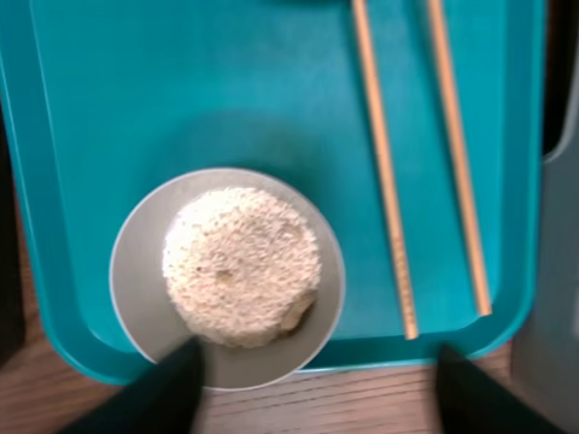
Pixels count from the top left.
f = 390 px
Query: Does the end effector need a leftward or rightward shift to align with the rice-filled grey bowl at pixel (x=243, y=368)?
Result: left
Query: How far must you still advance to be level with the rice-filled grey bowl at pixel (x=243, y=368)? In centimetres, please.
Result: 9.2
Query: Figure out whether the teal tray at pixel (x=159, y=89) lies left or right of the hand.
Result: left
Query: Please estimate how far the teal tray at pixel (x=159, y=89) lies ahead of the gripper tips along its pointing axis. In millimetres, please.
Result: 167
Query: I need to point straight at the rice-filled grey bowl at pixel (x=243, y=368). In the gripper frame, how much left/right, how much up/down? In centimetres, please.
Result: left by 4.4, down by 10.3
